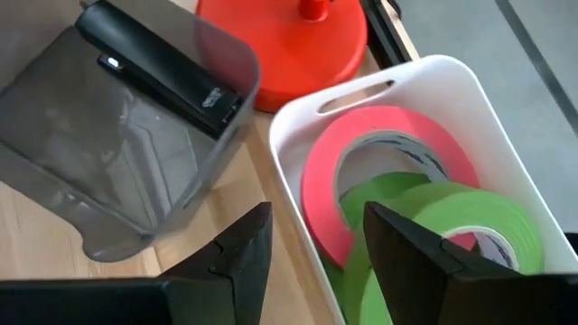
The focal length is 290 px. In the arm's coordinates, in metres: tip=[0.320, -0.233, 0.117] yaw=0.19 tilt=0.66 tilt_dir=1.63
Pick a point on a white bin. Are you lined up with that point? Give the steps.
White bin: pixel (436, 88)
Going straight down, the gripper lands at: (299, 227)
Offset right in the image ≈ 0.098 m
Offset up in the image ≈ 0.097 m
Image right, in the arm's axes = (cos(yaw), sin(yaw)) = (cos(0.19), sin(0.19)) = (0.982, 0.189)
Image up, in the arm's axes = (-sin(yaw), cos(yaw)) = (-0.189, 0.982)
Move = offset right × image right + offset up × image up = 0.098 × (0.982, 0.189) + 0.097 × (-0.189, 0.982) = (0.078, 0.114) m
Goal = tip + move = (0.320, -0.233) + (0.078, 0.114) = (0.398, -0.119) m
Length of the move = √(0.078² + 0.114²) = 0.138 m
Lined up (within 0.02 m)? 0.138 ≥ 0.02, so no
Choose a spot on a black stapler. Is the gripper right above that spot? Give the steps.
Black stapler: pixel (139, 58)
Going straight down, the gripper lands at: (299, 227)
Offset right in the image ≈ -0.109 m
Offset up in the image ≈ 0.107 m
Image right, in the arm's axes = (cos(yaw), sin(yaw)) = (cos(0.19), sin(0.19)) = (0.982, 0.189)
Image up, in the arm's axes = (-sin(yaw), cos(yaw)) = (-0.189, 0.982)
Move = offset right × image right + offset up × image up = -0.109 × (0.982, 0.189) + 0.107 × (-0.189, 0.982) = (-0.127, 0.084) m
Goal = tip + move = (0.320, -0.233) + (-0.127, 0.084) = (0.193, -0.149) m
Length of the move = √((-0.127)² + 0.084²) = 0.152 m
Lined up (within 0.02 m)? 0.152 ≥ 0.02, so no
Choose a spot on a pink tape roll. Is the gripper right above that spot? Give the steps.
Pink tape roll: pixel (366, 122)
Going straight down, the gripper lands at: (299, 227)
Offset right in the image ≈ 0.045 m
Offset up in the image ≈ 0.070 m
Image right, in the arm's axes = (cos(yaw), sin(yaw)) = (cos(0.19), sin(0.19)) = (0.982, 0.189)
Image up, in the arm's axes = (-sin(yaw), cos(yaw)) = (-0.189, 0.982)
Move = offset right × image right + offset up × image up = 0.045 × (0.982, 0.189) + 0.070 × (-0.189, 0.982) = (0.031, 0.077) m
Goal = tip + move = (0.320, -0.233) + (0.031, 0.077) = (0.351, -0.156) m
Length of the move = √(0.031² + 0.077²) = 0.083 m
Lined up (within 0.02 m)? 0.083 ≥ 0.02, so no
